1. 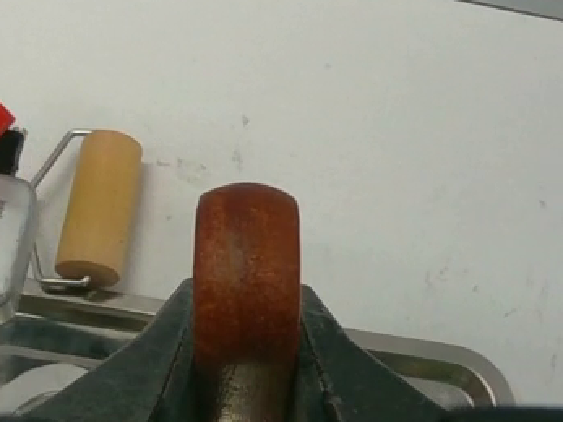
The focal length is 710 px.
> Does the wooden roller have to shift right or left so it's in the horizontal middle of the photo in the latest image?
Right.
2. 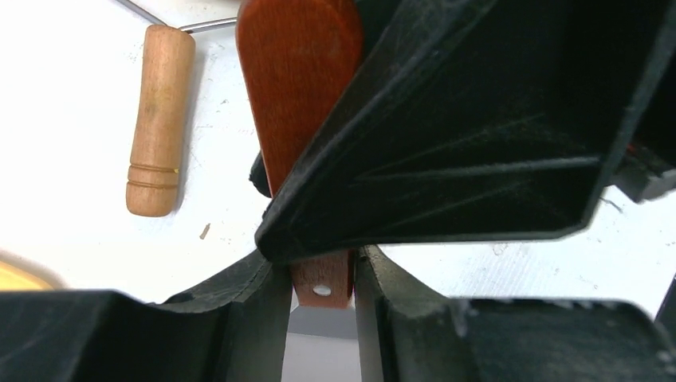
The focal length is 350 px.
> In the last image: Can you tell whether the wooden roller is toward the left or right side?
Left.
